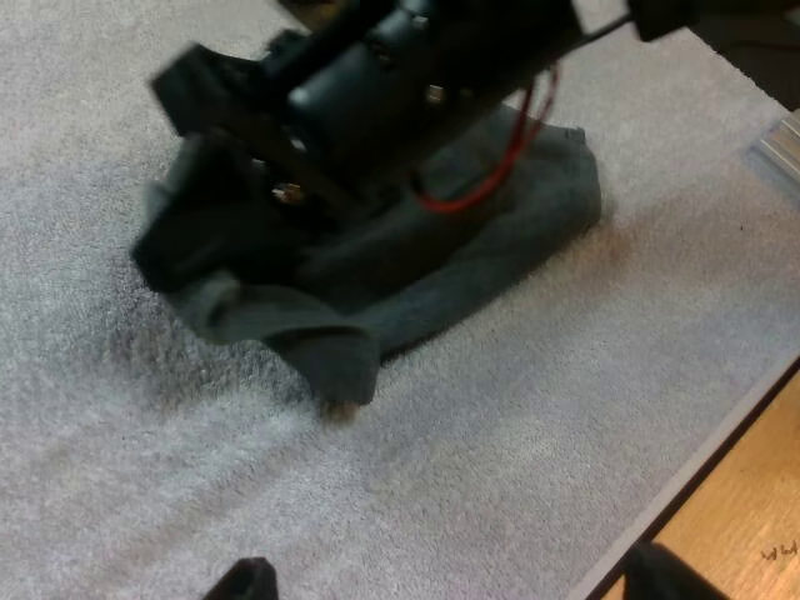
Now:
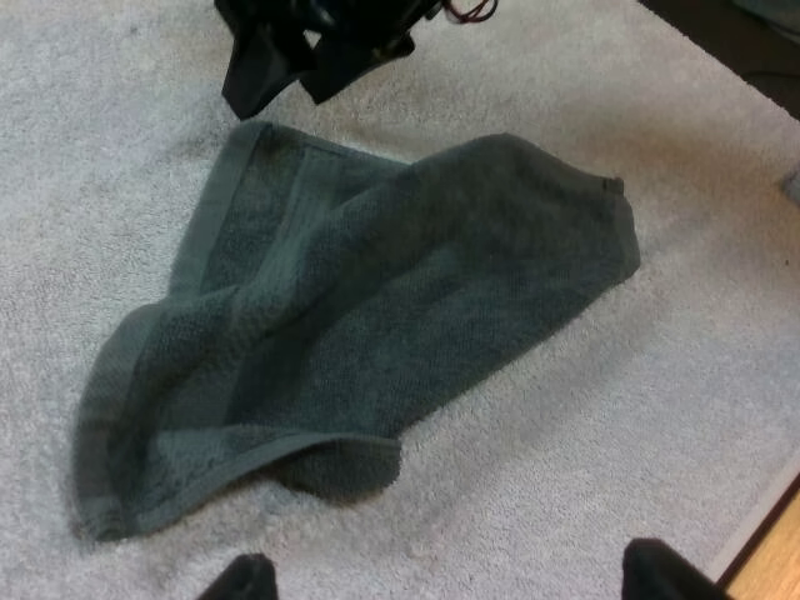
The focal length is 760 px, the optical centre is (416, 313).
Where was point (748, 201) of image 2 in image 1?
[708, 168]
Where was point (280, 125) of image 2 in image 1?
hidden
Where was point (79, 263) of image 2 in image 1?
[59, 212]
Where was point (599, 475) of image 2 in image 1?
[548, 422]
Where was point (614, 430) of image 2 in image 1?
[565, 381]
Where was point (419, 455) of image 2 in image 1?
[380, 400]
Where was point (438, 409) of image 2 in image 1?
[399, 358]
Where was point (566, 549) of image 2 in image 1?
[514, 488]
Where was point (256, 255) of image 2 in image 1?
hidden
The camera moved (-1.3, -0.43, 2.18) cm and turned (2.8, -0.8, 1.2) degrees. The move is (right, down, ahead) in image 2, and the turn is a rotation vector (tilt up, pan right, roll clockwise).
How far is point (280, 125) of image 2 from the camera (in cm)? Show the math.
In image 1: hidden, so can't triangulate
Depth by eye ~ 44.5 cm
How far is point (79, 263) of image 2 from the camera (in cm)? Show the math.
In image 1: (59, 212)
Lens distortion: small
With the camera's turn undone = (59, 212) rotated by (-2.8, 0.8, -1.2) degrees = (72, 257)
Disparity in x = 72 - 79 = -7 px, too small to triangulate
Depth by eye ~ 37.1 cm
